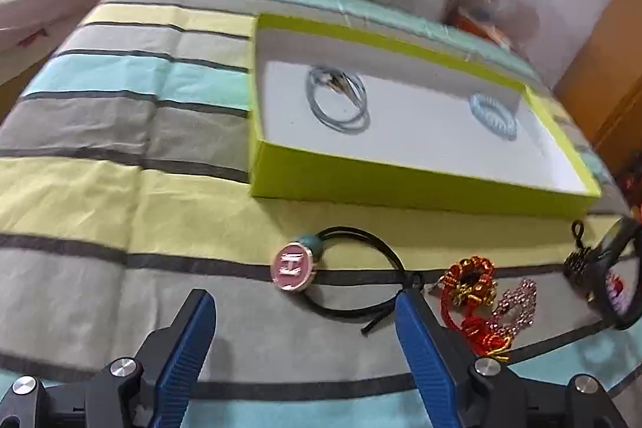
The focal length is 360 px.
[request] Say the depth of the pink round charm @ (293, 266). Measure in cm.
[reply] 14.8 cm
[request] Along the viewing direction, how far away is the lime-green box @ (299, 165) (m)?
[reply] 0.159 m
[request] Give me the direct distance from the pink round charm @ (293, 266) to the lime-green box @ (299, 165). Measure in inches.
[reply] 1.7 in
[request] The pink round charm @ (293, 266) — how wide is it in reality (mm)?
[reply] 18 mm
